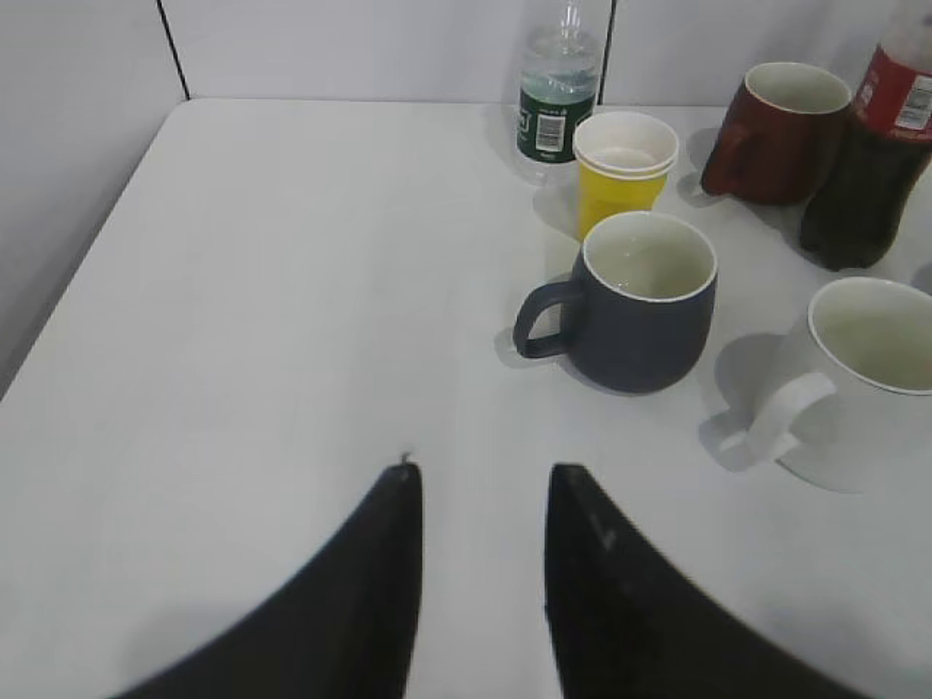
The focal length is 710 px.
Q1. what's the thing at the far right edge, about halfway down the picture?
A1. it's a white mug with a handle.

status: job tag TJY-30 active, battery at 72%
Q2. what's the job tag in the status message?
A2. it's TJY-30

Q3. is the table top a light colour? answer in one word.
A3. yes

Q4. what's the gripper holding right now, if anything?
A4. the gripper is empty and isn't holding anything.

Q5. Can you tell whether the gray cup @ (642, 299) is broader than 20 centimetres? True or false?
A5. false

